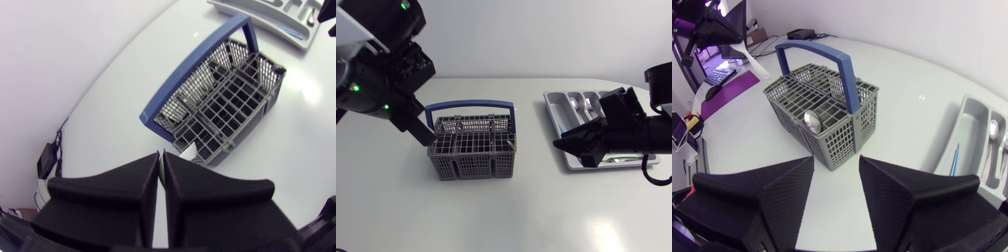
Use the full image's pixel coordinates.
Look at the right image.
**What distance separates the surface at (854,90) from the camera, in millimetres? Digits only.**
223

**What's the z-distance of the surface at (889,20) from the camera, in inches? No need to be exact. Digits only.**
23

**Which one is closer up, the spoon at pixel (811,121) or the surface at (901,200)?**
surface at (901,200)

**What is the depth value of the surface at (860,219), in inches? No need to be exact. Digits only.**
9

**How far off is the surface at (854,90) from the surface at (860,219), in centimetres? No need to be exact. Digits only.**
21

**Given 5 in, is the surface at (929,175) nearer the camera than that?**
Yes

